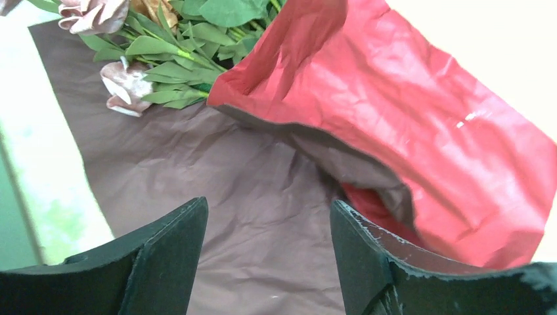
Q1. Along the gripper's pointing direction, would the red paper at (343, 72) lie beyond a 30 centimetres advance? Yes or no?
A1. no

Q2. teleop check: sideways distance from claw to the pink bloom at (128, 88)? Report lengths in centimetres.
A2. Something like 11.9 centimetres to the left.

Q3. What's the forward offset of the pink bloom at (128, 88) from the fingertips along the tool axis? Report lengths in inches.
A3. Looks like 4.6 inches.

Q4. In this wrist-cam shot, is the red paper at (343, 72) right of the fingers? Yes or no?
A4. yes

